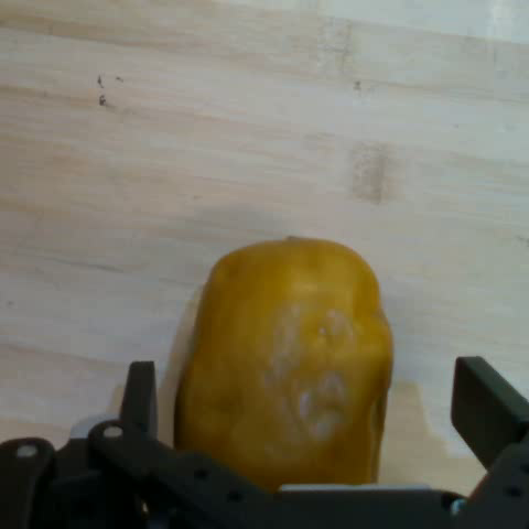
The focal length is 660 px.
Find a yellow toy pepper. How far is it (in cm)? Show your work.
Position in the image: (282, 397)
Edge pixels: (192, 351), (389, 378)
Apparent size = sqrt((389 - 192)^2 + (378 - 351)^2) = 199 px
Actual size ≈ 5.2 cm
Depth = focal length * actual size / apparent size = 660 * 5.2 / 199 = 17.2 cm
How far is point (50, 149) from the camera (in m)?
0.241
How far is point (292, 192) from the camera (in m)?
0.234
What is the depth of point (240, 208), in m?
0.233
